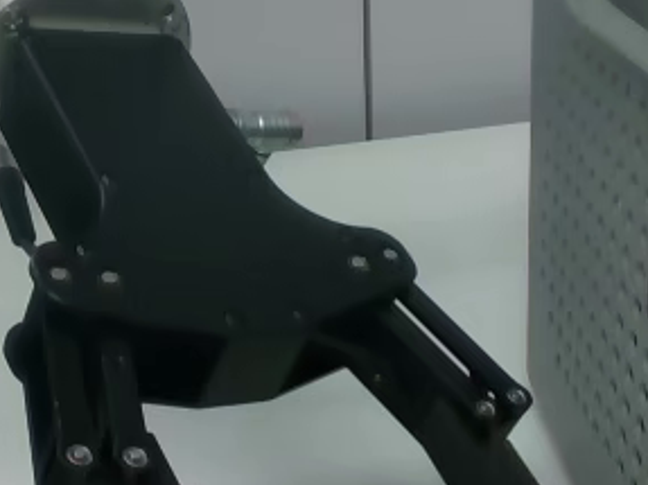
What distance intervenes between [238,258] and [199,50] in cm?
44.7

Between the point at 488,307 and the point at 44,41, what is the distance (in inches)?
10.71

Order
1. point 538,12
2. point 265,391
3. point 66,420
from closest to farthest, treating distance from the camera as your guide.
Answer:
point 66,420 → point 265,391 → point 538,12

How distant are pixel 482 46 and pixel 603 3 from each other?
1.268ft

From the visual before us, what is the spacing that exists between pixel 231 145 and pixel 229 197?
0.018 metres

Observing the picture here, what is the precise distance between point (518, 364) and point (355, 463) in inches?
3.30

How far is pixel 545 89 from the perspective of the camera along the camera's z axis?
0.403 meters

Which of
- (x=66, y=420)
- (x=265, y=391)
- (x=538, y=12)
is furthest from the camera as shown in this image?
(x=538, y=12)

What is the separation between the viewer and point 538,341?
452mm

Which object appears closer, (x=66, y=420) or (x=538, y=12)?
(x=66, y=420)

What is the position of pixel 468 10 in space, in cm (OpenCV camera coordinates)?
(7.5, -12.0, 73.4)

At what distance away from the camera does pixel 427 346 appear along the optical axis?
11.42 inches

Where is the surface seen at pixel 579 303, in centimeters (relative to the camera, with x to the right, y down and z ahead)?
(7.4, 1.8, 40.2)

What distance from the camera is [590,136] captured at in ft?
1.222

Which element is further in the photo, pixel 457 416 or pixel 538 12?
pixel 538 12

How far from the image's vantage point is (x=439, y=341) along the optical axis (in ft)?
0.969

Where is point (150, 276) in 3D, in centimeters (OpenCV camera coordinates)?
(-3.5, 0.7, 27.1)

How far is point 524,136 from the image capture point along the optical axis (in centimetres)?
70.9

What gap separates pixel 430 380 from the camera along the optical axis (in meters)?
0.287

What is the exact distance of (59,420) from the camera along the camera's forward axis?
0.251 meters

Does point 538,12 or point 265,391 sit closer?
point 265,391

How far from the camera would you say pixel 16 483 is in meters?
0.450

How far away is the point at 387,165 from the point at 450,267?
0.116 metres
